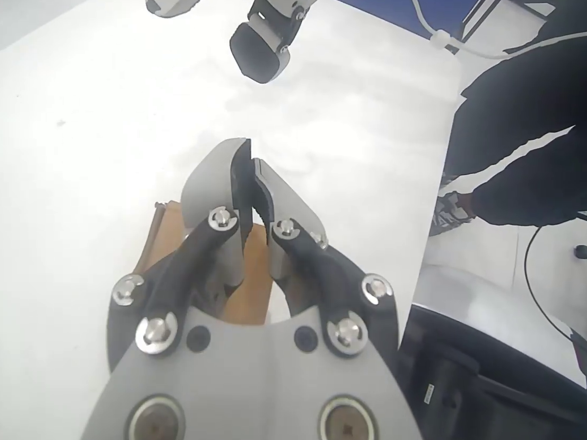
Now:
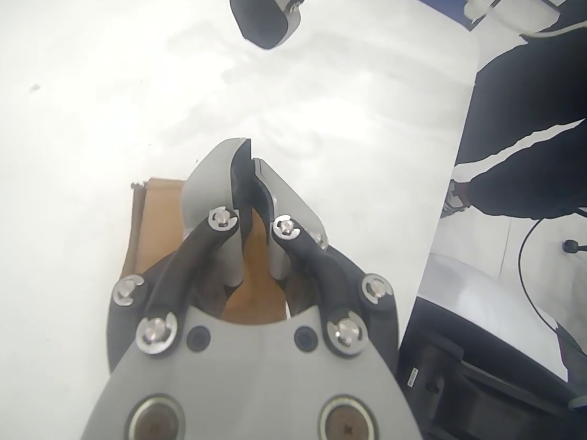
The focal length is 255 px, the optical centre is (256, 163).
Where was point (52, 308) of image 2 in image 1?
[79, 319]
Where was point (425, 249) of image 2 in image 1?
[418, 255]
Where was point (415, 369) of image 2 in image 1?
[431, 385]
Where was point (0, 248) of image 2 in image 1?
[31, 266]
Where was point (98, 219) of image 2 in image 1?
[119, 237]
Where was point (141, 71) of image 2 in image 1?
[154, 105]
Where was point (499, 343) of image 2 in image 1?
[513, 353]
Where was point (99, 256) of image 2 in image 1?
[121, 270]
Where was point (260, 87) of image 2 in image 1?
[259, 114]
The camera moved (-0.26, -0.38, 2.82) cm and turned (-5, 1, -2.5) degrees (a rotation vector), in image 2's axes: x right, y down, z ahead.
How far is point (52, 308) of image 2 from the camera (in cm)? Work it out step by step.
In image 1: (79, 319)
Lens distortion: too large to triangulate
Depth by eye ≈ 17.8 cm
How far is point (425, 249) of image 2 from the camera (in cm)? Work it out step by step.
In image 1: (418, 255)
Lens distortion: small
With the camera's turn undone = (418, 255) rotated by (5, -1, 2.5) degrees = (404, 236)
Shift in x = 404 − 425 = -21 px
Pixels from centre = 404 − 256 = 148 px
Depth = (focal length × move right − pixels from centre × move ahead) ÷ shift = (255 × (-0.26) − 148 × 2.82) ÷ (-21) = (-66.3 − 417.36) ÷ (-21) = -483.66 ÷ (-21) = 23.0 cm
